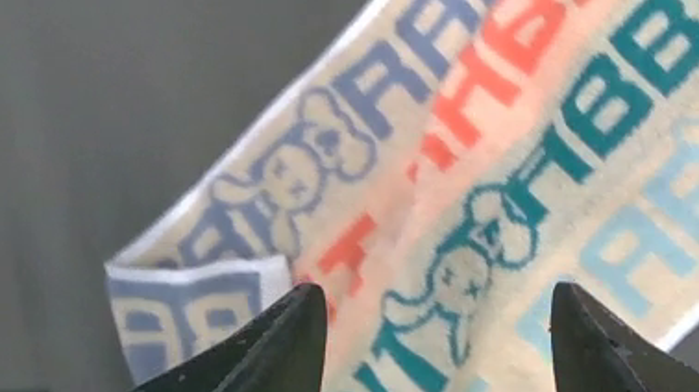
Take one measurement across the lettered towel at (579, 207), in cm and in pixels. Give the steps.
Actual span ≈ 21.5 cm
Edges: (367, 9), (698, 318)
Span in pixels = sqrt((698 - 367)^2 + (318 - 9)^2) = 453 px
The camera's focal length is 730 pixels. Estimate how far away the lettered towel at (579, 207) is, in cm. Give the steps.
Depth = focal length * actual span / span in pixels = 730 * 21.5 / 453 = 34.6 cm
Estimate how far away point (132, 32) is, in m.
0.394
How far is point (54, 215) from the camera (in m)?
0.391
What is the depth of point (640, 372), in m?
0.096
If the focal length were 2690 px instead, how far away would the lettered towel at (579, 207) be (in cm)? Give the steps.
Depth = focal length * actual span / span in pixels = 2690 * 21.5 / 453 = 127.7 cm
